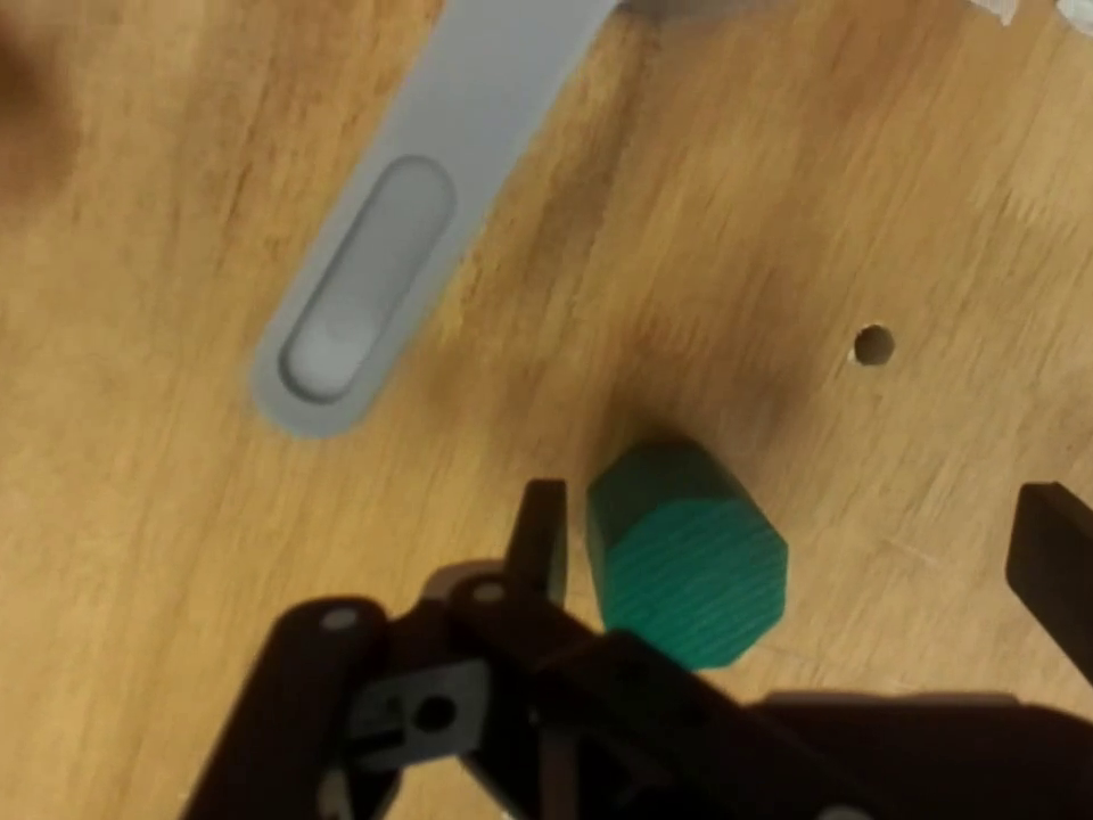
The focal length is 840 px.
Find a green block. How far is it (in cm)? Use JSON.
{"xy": [698, 576], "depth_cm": 16.3}
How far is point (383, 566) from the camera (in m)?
0.194
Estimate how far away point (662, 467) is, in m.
0.178
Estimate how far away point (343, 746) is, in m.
0.089
